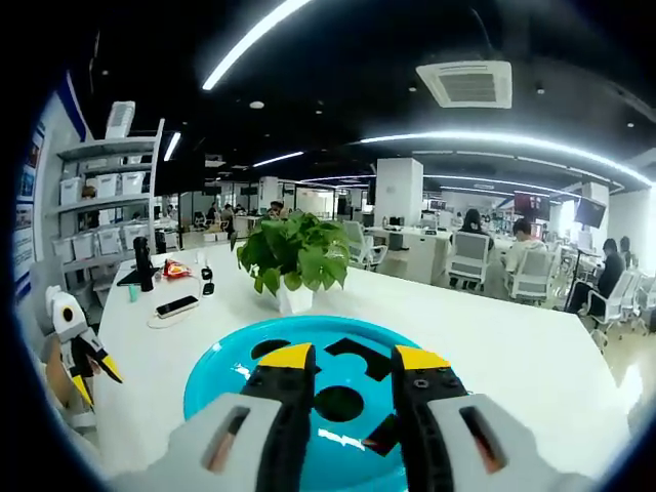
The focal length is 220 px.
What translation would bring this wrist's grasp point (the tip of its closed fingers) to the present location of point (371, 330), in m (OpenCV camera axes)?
(0.015, 0.026, 0.080)

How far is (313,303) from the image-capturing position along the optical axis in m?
0.709

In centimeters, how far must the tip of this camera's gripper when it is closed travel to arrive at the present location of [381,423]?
6.2

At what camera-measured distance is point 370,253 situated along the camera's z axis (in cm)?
295.4

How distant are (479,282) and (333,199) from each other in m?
4.336

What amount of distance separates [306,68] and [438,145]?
3.320 m

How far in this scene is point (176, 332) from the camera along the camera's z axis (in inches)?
16.61

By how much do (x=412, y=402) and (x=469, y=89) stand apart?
8.611 ft

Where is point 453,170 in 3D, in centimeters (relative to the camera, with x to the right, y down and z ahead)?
(293.6, -217.3, 508.0)

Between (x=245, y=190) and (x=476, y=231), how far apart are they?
6.045m

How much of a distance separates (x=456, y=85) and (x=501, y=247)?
2.005 meters

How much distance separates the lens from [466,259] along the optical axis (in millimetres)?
2257

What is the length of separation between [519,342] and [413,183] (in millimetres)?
5081

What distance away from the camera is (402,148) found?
14.790 feet

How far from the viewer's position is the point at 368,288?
0.875 m

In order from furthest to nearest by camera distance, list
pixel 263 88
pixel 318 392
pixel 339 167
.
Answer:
pixel 339 167 → pixel 263 88 → pixel 318 392

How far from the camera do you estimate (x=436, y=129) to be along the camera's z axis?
306.0 centimetres

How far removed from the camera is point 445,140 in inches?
146.40

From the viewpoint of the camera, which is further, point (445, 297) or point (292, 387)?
point (445, 297)

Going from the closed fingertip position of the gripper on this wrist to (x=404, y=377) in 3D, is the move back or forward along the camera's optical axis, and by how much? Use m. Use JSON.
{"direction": "back", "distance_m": 0.049}

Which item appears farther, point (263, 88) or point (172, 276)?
point (263, 88)

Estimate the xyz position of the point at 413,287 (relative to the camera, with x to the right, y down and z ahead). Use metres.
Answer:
(0.294, 0.162, 0.898)

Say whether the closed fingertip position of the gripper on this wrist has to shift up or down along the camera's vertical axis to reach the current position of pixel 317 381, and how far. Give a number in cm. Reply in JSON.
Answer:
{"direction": "down", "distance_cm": 4.6}

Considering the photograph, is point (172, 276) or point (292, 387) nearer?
point (292, 387)

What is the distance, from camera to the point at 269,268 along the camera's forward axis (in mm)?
554

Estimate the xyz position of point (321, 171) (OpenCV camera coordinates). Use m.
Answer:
(-0.646, -2.065, 5.385)

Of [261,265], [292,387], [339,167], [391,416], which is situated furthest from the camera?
[339,167]
